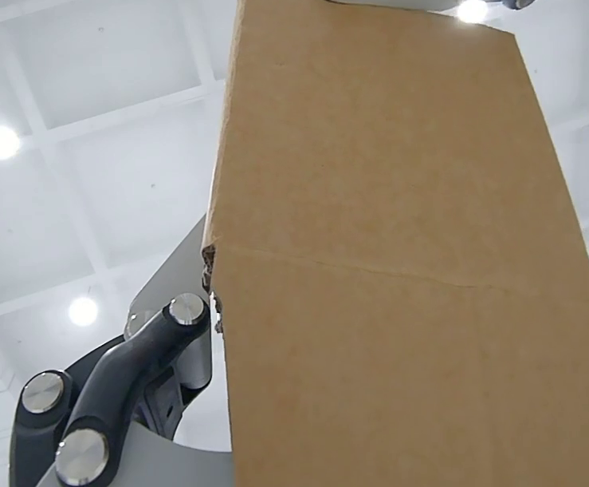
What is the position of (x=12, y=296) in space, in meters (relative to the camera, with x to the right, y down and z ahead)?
(-2.747, 0.552, 3.404)

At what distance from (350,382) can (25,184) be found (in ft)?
11.949

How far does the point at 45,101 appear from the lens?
2.545 meters

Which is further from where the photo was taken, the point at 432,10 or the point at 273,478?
the point at 432,10

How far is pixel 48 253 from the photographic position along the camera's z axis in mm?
3273

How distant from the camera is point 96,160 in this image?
2.914m

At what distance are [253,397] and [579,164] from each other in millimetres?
4738

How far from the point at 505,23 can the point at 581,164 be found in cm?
164.4

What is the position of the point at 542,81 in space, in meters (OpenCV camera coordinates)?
(2.161, -1.389, 3.407)

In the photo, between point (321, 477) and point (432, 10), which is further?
point (432, 10)

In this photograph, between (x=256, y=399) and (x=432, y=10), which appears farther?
(x=432, y=10)

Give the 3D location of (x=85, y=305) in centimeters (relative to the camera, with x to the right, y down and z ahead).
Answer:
(-214.5, 66.1, 369.4)

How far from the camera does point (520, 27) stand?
3.120 meters

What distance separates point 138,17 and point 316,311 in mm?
3081

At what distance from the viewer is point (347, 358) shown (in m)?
0.070

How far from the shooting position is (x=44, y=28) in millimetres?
2297

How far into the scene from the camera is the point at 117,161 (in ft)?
9.775

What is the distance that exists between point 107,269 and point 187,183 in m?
1.187

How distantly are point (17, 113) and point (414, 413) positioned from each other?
342.8cm

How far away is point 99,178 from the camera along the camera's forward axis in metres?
3.014

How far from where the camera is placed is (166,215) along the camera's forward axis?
339.3 centimetres
